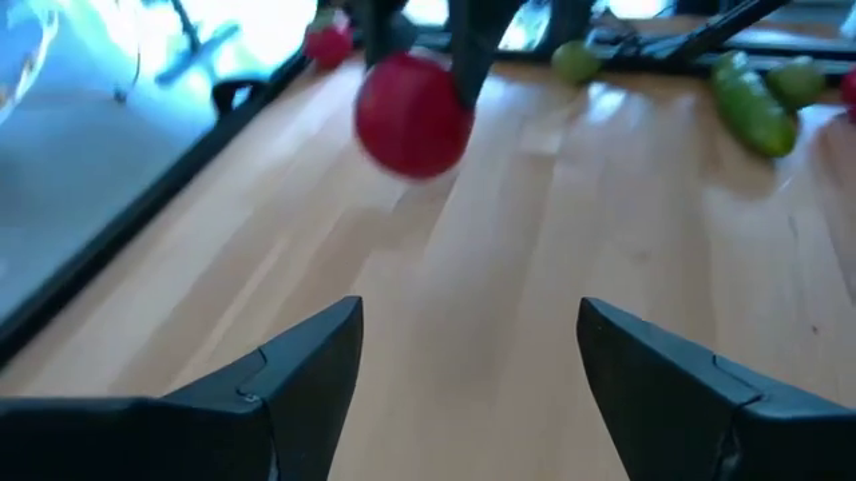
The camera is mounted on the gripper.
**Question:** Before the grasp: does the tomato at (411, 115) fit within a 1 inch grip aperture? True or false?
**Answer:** false

